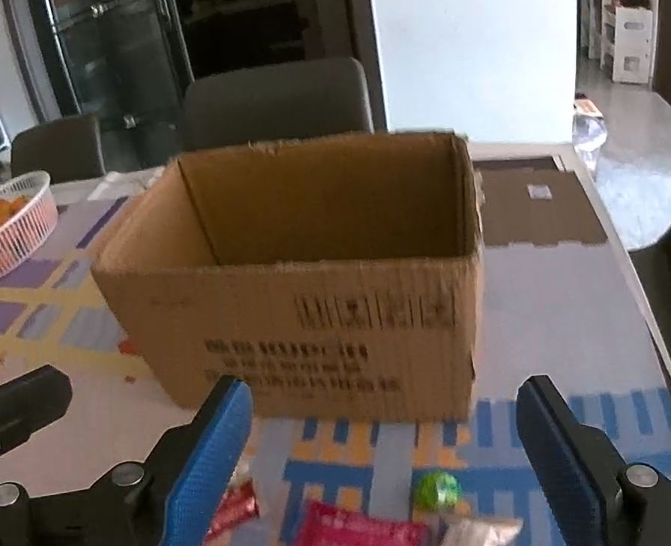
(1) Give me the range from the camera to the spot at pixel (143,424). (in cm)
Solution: approximately 34.3 centimeters
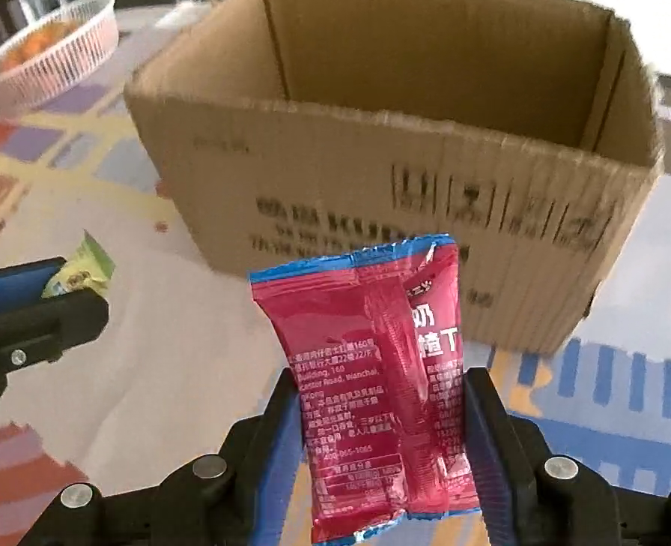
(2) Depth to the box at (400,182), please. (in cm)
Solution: approximately 16.6 centimeters
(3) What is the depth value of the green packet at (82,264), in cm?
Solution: approximately 13.7 centimeters
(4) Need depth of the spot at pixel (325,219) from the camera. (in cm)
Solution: approximately 20.5 centimeters
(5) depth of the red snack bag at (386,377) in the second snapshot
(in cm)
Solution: approximately 10.6 centimeters
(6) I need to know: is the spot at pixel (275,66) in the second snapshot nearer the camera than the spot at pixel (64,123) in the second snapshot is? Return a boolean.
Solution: true
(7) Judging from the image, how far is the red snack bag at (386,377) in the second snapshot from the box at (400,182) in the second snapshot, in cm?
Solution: approximately 8.5 centimeters
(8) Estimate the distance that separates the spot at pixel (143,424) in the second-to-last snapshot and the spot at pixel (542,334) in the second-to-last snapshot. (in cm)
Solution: approximately 33.2 centimeters
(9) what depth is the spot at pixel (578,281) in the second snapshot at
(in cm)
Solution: approximately 17.2 centimeters
